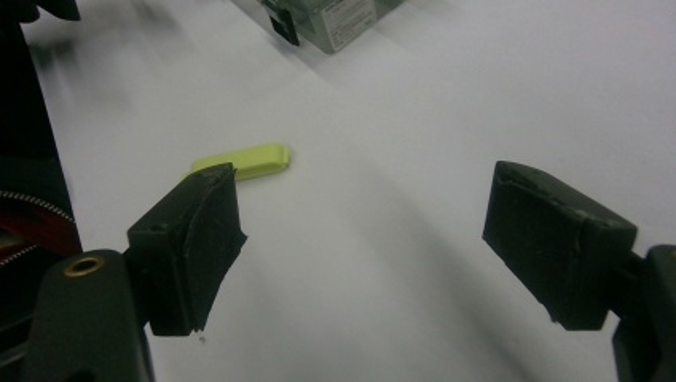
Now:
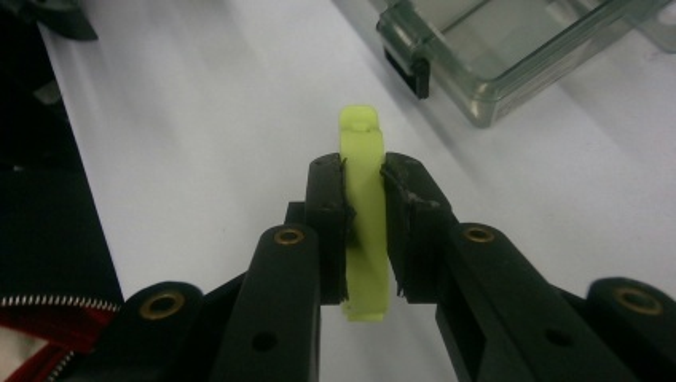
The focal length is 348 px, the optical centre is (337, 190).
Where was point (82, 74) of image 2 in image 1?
[62, 82]
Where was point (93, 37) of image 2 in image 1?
[78, 22]
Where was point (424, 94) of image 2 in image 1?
[296, 42]
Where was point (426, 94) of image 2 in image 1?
[297, 42]
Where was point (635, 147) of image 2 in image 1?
[413, 47]
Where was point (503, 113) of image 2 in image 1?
[339, 40]
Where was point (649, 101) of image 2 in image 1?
[418, 26]
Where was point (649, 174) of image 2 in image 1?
[421, 57]
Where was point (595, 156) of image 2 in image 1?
[393, 55]
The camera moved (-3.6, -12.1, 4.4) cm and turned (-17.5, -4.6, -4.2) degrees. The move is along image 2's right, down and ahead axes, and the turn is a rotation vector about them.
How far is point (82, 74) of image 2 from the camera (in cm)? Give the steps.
Same point in image 1: (62, 82)
Lens distortion: small
With the camera's turn undone = (62, 82) rotated by (17.5, 4.6, 4.2) degrees = (78, -62)
Disparity in y = -62 - 74 = -136 px
Pixels from centre = -62 - 190 = -252 px
Depth = (focal length * move down - pixels from centre * move ahead) / disparity = (348 * (-12.1) - (-252) * 4.4) / (-136) = (-4210.8 - (-1108.8)) / (-136) = -3102 / (-136) = 22.8 cm
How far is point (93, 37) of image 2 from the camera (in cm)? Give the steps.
Same point in image 1: (78, 22)
Lens distortion: small
With the camera's turn undone = (78, 22) rotated by (17.5, 4.6, 4.2) degrees = (84, -143)
Disparity in y = -143 - 37 = -180 px
Pixels from centre = -143 - 190 = -333 px
Depth = (focal length * move down - pixels from centre * move ahead) / disparity = (348 * (-12.1) - (-333) * 4.4) / (-180) = (-4210.8 - (-1465.2)) / (-180) = -2745.6 / (-180) = 15.3 cm
